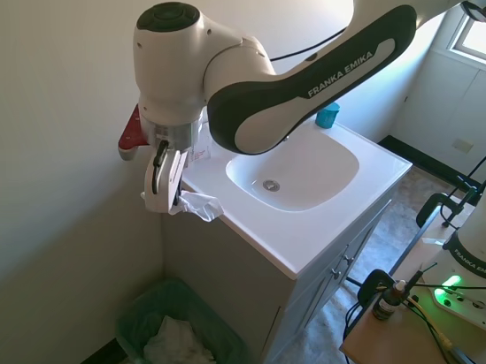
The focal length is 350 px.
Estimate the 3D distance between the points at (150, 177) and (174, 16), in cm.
20.6
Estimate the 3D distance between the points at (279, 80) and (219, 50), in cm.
9.8
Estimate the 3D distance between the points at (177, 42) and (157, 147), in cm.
16.4
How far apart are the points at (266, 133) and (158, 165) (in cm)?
16.0
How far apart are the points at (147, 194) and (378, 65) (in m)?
0.34
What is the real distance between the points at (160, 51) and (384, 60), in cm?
25.3
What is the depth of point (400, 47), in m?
0.39
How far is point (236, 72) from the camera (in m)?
0.41
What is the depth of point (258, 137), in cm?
40.2
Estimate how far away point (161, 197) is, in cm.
50.5
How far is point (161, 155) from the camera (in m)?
0.48
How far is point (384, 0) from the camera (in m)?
0.37
